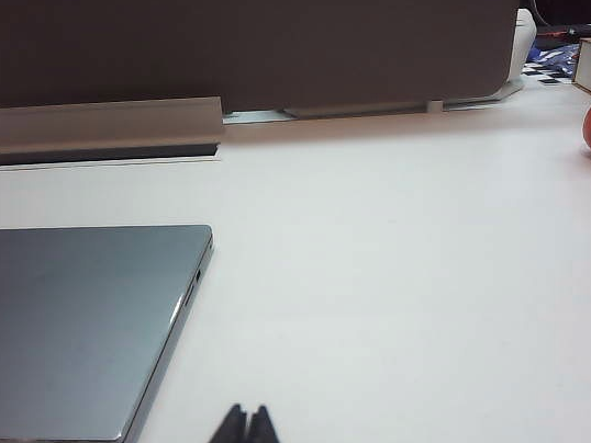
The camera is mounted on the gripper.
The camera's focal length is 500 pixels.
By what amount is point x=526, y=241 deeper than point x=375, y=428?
Approximately 157 mm

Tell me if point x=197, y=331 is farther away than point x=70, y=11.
No

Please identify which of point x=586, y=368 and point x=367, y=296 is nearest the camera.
Point x=586, y=368

